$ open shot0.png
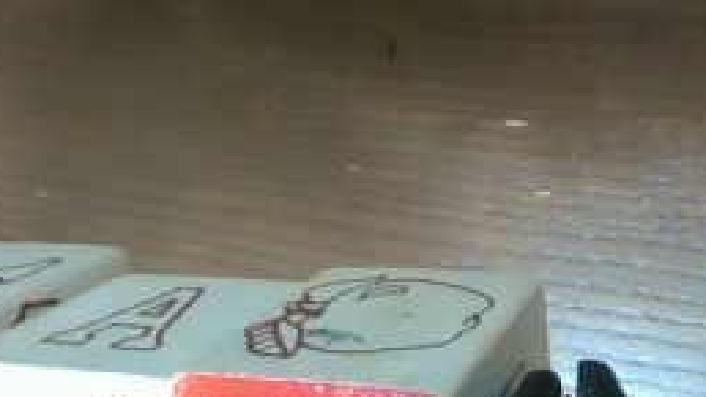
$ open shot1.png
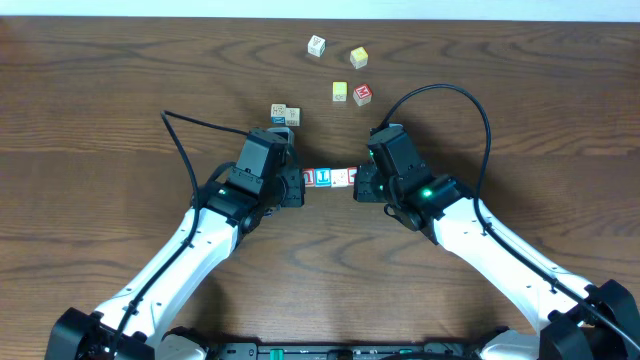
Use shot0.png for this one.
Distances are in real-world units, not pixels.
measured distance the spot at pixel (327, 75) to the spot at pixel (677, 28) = 8.9 centimetres.
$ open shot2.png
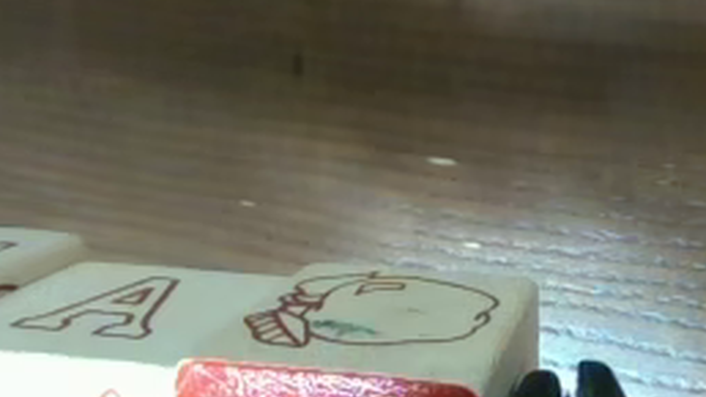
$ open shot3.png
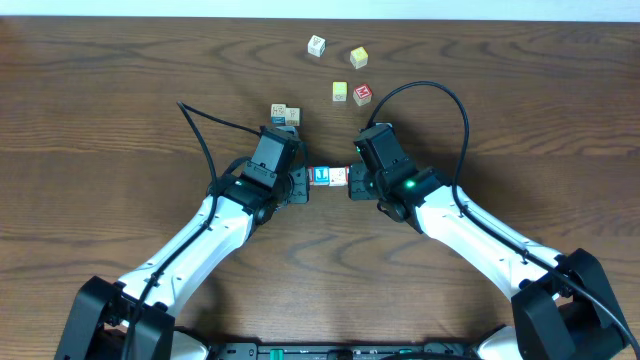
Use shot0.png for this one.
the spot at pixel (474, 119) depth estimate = 21.1 centimetres.
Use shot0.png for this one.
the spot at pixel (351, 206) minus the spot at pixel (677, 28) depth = 4.1 centimetres.
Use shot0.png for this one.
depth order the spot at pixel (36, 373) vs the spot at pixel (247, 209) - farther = The spot at pixel (247, 209).
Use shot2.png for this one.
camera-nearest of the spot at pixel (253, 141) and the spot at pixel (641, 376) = The spot at pixel (641, 376).
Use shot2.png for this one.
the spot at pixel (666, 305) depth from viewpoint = 16.1 centimetres.
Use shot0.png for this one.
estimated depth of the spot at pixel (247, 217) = 24.2 centimetres.
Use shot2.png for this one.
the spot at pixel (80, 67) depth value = 21.2 centimetres.
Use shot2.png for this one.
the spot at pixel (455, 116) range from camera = 17.7 centimetres.
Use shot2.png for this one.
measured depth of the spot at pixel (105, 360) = 9.1 centimetres.
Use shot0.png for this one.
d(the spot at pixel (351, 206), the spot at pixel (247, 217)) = 3.0 centimetres.
